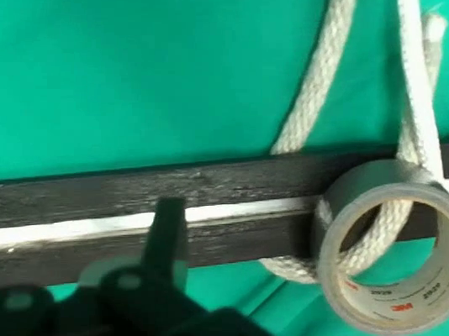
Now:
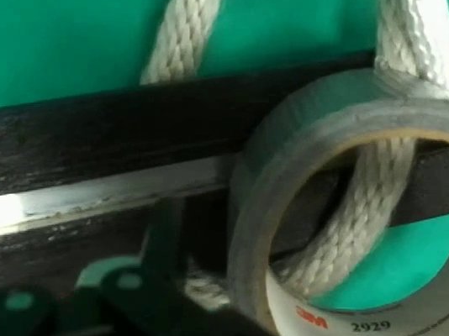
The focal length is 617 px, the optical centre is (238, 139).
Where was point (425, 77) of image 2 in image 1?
[422, 166]
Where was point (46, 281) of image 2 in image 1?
[217, 252]
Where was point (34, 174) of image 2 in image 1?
[219, 197]
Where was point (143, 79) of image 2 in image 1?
[272, 151]
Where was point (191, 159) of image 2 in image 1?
[296, 196]
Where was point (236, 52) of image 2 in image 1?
[321, 138]
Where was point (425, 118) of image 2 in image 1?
[418, 193]
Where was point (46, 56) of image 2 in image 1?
[224, 134]
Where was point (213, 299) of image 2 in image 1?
[298, 270]
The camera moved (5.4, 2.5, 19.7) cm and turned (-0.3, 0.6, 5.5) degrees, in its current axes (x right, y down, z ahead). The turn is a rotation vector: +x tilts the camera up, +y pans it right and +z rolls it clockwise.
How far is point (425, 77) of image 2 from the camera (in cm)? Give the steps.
In image 1: (422, 166)
Lens distortion: small
Without the rotation = (422, 166) rotated by (0.3, -0.6, -5.5) degrees = (417, 145)
Parallax in y = 145 - 77 = 68 px
Pixels from centre = 145 - 139 = 6 px
Depth = (focal length · move down - pixels from centre · move ahead) / parallax = (617 · 2.5 - 6 · 19.7) / 68 = (1542.5 - 118.2) / 68 = 1424.3 / 68 = 20.9 cm
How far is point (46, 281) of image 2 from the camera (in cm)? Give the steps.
In image 1: (217, 252)
Lens distortion: small
Without the rotation = (217, 252) rotated by (0.3, -0.6, -5.5) degrees = (221, 251)
Parallax in x = 221 - 46 = 175 px
Pixels from centre = 221 - 238 = -17 px
Depth = (focal length · move right - pixels from centre · move ahead) / parallax = (617 · 5.4 - (-17) · 19.7) / 175 = (3331.8 - (-334.9)) / 175 = 3666.7 / 175 = 21.0 cm
